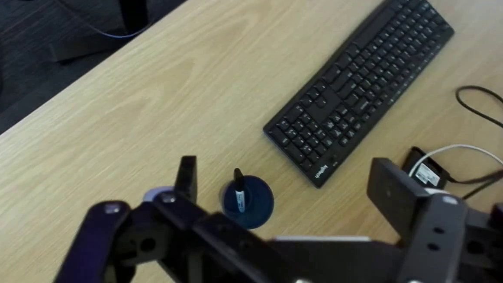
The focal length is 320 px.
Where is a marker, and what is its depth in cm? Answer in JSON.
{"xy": [238, 176], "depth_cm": 48.1}
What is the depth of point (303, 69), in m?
0.584
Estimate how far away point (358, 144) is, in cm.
57.1
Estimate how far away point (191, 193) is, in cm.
13.0
